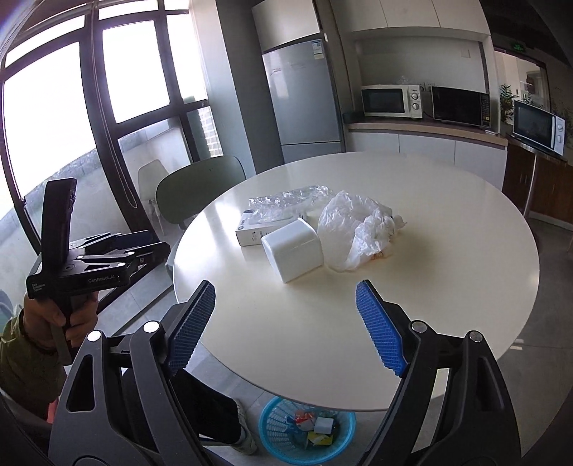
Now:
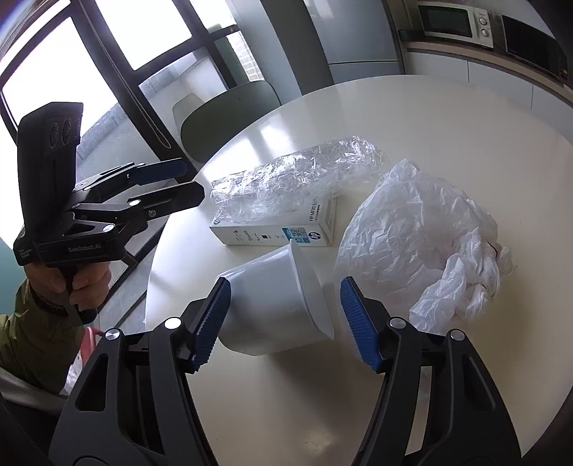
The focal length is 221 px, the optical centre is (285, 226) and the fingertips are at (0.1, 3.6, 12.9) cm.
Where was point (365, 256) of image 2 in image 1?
[330, 222]
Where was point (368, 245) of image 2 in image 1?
[331, 217]
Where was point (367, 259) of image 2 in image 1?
[332, 223]
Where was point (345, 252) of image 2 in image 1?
[319, 226]
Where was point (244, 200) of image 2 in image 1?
[263, 211]
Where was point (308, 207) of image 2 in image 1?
[297, 215]
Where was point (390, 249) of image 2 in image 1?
[341, 216]
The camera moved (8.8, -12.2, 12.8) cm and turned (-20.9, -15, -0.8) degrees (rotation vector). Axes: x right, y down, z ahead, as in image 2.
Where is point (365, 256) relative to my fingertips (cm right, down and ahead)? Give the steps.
Match in image 1: (330, 222)
Lens distortion: small
With the camera's turn undone = (330, 222) rotated by (20.9, 15, 0.8) degrees = (403, 133)
Parallax in y = 133 - 256 = -123 px
Pixels from centre = 133 - 226 = -93 px
Depth = (focal length * move down - pixels from centre * move ahead) / parallax = (221 * (-12.2) - (-93) * 12.8) / (-123) = (-2696.2 - (-1190.4)) / (-123) = -1505.8 / (-123) = 12.2 cm
Right of the camera ≈ 4.7 cm
Down from the camera ≈ 1.8 cm
From the fingertips = (right, down, depth) - fingertips = (4.7, 1.8, 12.2) - (0.1, 3.6, 12.9) = (4.6, -1.8, -0.7) cm
Between the fingers? no
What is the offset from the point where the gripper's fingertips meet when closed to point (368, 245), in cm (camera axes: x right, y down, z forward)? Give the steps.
Match in image 1: (331, 217)
Lens distortion: small
With the camera's turn undone = (331, 217) rotated by (20.9, 15, 0.8) degrees = (406, 126)
Parallax in y = 126 - 245 = -119 px
Pixels from centre = 126 - 226 = -100 px
Depth = (focal length * move down - pixels from centre * move ahead) / parallax = (221 * (-12.2) - (-100) * 12.8) / (-119) = (-2696.2 - (-1280)) / (-119) = -1416.2 / (-119) = 11.9 cm
Right of the camera ≈ 4.7 cm
Down from the camera ≈ 1.1 cm
From the fingertips = (right, down, depth) - fingertips = (4.7, 1.1, 11.9) - (0.1, 3.6, 12.9) = (4.6, -2.5, -1.0) cm
Between the fingers? no
